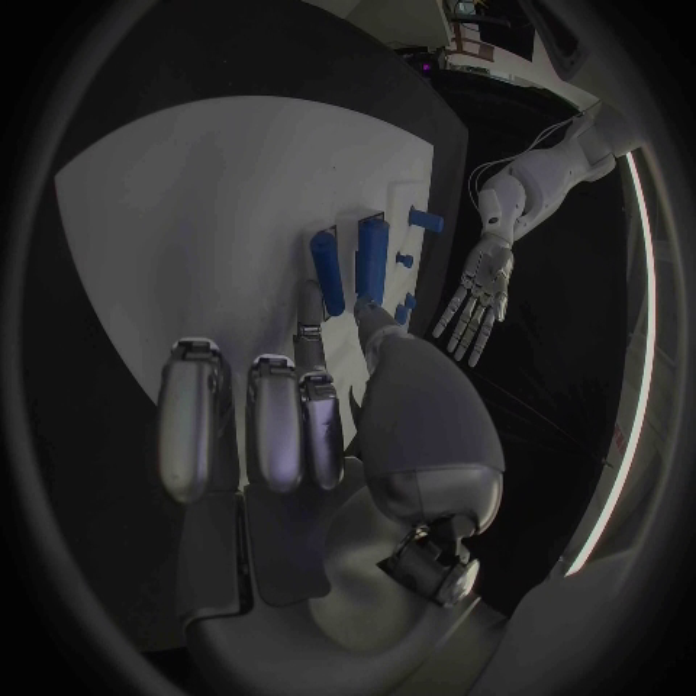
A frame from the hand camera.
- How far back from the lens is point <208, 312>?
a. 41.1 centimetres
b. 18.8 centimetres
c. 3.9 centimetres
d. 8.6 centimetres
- d
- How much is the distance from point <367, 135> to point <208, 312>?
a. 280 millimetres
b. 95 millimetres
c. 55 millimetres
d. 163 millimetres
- d
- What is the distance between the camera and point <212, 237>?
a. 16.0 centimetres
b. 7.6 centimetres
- b
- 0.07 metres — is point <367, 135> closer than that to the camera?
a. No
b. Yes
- a
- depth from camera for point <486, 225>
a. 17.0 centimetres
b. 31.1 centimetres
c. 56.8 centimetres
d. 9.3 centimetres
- b
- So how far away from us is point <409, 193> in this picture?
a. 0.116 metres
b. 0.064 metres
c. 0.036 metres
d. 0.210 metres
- d
